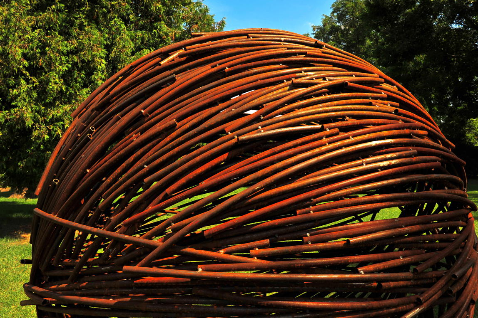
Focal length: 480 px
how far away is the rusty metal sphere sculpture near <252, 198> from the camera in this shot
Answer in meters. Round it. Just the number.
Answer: 2.52
